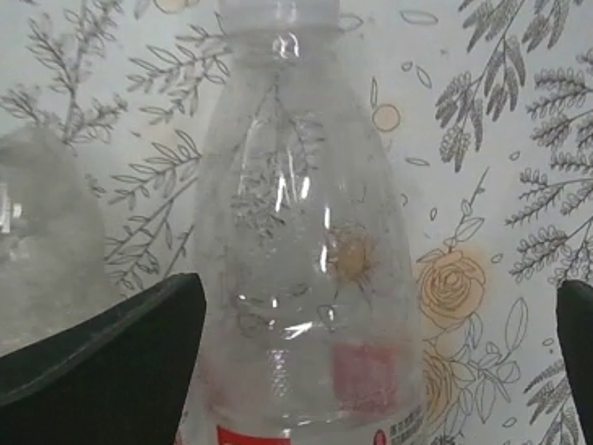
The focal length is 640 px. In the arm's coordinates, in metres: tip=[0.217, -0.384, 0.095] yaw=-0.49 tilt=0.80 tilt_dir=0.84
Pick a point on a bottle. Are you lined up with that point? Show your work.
Bottle: pixel (311, 362)
Spot straight below the gripper: (330, 247)
Gap right in the image ≈ -0.013 m
Gap up in the image ≈ -0.022 m
Image right, in the arm's axes = (cos(yaw), sin(yaw)) = (cos(-0.49), sin(-0.49)) = (0.882, -0.471)
Image up, in the arm's axes = (-sin(yaw), cos(yaw)) = (0.471, 0.882)
Move = gap right * image right + gap up * image up = -0.013 * (0.882, -0.471) + (-0.022) * (0.471, 0.882) = (-0.022, -0.013) m
Goal = tip + move = (0.217, -0.384) + (-0.022, -0.013) = (0.195, -0.397) m
Length of the move = sqrt((-0.022)^2 + (-0.013)^2) = 0.026 m
Lined up (within 0.02 m)? 0.026 >= 0.02, so no
